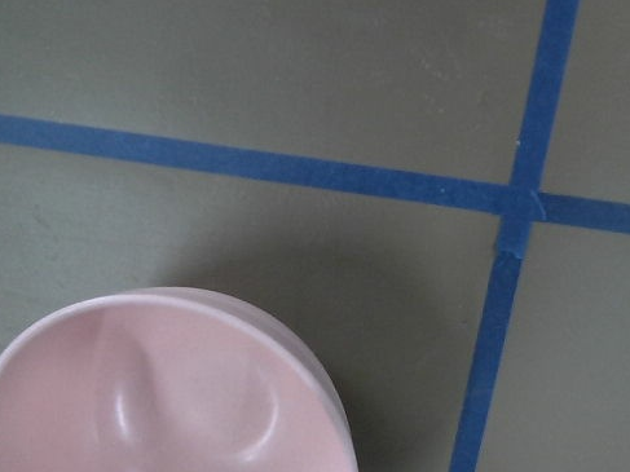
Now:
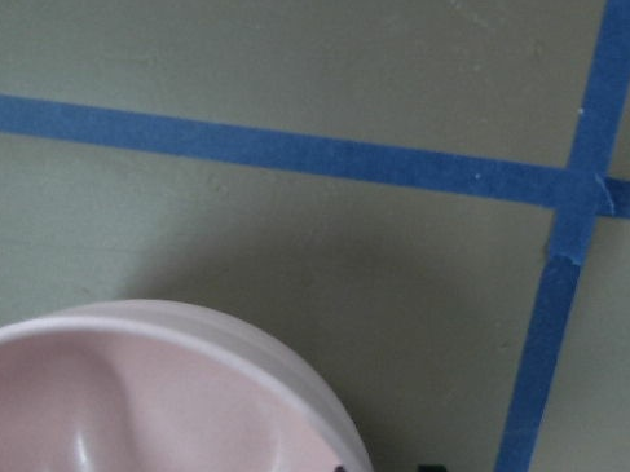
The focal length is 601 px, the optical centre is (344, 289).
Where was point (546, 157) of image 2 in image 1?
[493, 176]
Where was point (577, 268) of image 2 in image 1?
[519, 261]
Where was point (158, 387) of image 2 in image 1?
[191, 356]
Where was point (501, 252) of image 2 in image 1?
[461, 249]
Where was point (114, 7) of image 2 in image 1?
[168, 61]
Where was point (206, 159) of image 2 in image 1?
[235, 176]
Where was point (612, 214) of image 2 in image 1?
[544, 219]
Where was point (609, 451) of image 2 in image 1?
[549, 408]
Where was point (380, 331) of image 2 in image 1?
[369, 311]
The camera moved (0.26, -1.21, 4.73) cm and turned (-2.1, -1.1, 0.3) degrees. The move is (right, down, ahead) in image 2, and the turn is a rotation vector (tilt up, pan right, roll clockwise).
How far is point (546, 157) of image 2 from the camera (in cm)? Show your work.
Match in image 1: (493, 176)
Lens distortion: small
Corrected for the turn = (493, 176) rotated by (2.1, 1.1, -0.3) degrees = (506, 152)
Disparity in x = 506 − 546 = -40 px
Pixels from centre = 506 − 344 = 162 px
Depth = (focal length × move right − pixels from centre × move ahead) / disparity = (601 × 0.26 − 162 × 4.73) / (-40) = (156.26 − 766.26) / (-40) = -610 / (-40) = 15.2 cm
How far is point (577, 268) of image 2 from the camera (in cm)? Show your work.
Match in image 1: (519, 261)
Lens distortion: small
Corrected for the turn = (519, 261) rotated by (2.1, 1.1, -0.3) degrees = (532, 238)
Disparity in x = 532 − 577 = -45 px
Pixels from centre = 532 − 344 = 188 px
Depth = (focal length × move right − pixels from centre × move ahead) / disparity = (601 × 0.26 − 188 × 4.73) / (-45) = (156.26 − 889.24) / (-45) = -732.98 / (-45) = 16.3 cm
